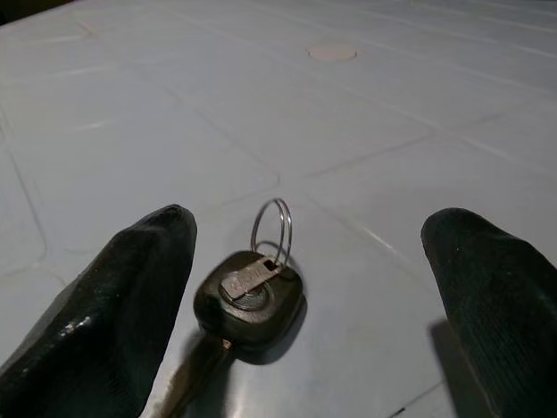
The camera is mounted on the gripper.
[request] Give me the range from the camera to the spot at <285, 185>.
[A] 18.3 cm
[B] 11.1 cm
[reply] [A] 18.3 cm
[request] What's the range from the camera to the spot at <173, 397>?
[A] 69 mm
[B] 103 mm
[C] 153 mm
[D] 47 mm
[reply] [B] 103 mm
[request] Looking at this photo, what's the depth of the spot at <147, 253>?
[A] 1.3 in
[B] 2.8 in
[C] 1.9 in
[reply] [B] 2.8 in
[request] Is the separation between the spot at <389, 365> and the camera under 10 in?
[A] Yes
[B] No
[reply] [A] Yes
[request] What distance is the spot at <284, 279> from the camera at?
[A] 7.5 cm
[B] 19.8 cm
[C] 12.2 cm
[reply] [C] 12.2 cm
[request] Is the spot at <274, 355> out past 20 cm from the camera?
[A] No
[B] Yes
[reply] [A] No
